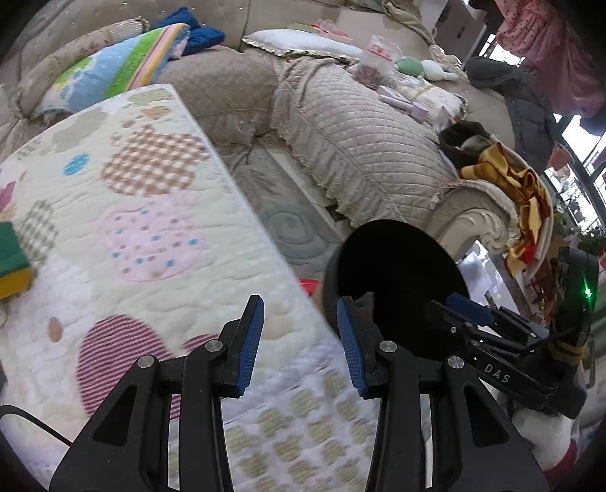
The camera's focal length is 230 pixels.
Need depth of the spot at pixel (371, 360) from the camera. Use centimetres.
about 7 cm
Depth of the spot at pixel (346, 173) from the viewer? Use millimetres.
about 764 mm
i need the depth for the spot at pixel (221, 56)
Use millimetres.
about 720 mm
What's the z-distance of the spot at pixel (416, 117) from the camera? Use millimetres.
about 742 mm
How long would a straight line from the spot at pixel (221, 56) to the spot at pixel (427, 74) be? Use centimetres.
about 99 cm
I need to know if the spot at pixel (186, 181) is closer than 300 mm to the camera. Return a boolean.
true
